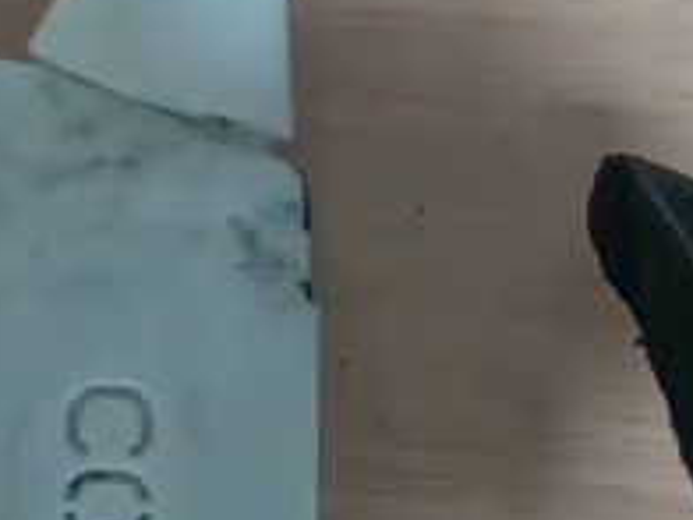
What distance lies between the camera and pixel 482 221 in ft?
0.562

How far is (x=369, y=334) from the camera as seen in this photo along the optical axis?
0.543 ft

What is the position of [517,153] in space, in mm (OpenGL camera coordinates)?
(23, 15, -174)

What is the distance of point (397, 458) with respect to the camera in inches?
6.50

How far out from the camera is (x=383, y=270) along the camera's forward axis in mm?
167

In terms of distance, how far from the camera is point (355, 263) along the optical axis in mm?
166

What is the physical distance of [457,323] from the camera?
0.169 meters

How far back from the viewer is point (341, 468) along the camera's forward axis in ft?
0.534

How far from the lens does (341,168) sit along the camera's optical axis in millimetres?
166

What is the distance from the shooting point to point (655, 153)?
17.9cm
